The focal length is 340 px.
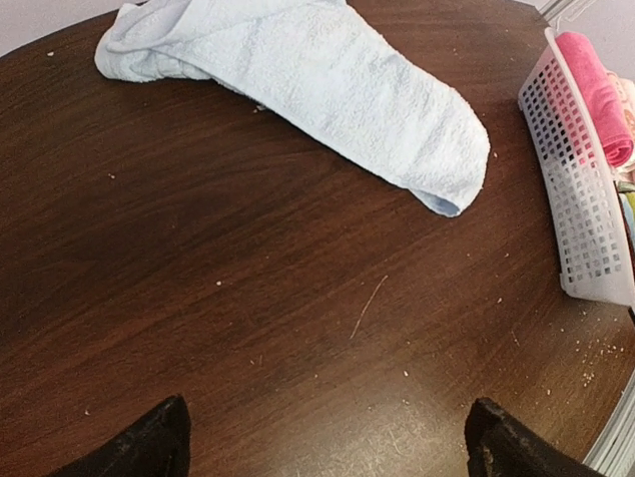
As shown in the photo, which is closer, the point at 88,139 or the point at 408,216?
the point at 88,139

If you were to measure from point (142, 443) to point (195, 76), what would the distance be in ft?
0.782

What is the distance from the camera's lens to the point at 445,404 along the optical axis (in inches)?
9.42

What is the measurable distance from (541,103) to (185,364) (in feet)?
1.475

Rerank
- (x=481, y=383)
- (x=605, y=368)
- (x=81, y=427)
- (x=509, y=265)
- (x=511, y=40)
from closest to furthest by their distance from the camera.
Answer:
(x=81, y=427) < (x=481, y=383) < (x=509, y=265) < (x=605, y=368) < (x=511, y=40)

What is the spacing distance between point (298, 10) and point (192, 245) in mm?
206

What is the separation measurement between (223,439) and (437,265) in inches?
8.30

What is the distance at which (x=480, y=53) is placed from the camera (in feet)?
1.248

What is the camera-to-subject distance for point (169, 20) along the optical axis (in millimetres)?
195

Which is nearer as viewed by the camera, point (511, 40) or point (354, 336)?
point (354, 336)

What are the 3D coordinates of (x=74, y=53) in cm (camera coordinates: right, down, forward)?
(-21.9, -16.7, 21.9)

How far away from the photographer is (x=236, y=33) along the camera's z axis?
21.6 centimetres

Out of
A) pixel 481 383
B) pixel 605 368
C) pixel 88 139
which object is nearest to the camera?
pixel 88 139

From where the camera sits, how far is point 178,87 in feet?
0.787

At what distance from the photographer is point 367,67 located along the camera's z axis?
0.832 ft

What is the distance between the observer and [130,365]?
0.603 feet

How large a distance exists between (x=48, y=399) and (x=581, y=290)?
1.590ft

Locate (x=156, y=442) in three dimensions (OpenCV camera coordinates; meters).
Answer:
(-0.043, 0.054, 0.072)

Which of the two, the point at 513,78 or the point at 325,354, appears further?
the point at 513,78

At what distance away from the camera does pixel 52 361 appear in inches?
6.55

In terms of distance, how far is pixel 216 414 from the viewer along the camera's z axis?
192 mm

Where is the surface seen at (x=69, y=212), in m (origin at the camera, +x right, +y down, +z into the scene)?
(-0.174, -0.019, 0.193)

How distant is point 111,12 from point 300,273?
313 mm
